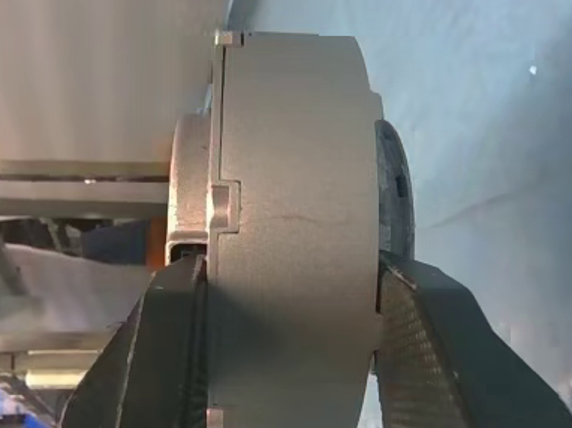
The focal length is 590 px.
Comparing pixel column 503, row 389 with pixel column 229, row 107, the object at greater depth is pixel column 229, row 107.
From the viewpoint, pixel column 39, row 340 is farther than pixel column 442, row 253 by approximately 732 mm.
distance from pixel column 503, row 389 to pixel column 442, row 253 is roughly 169 mm
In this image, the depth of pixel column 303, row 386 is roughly 94 mm.
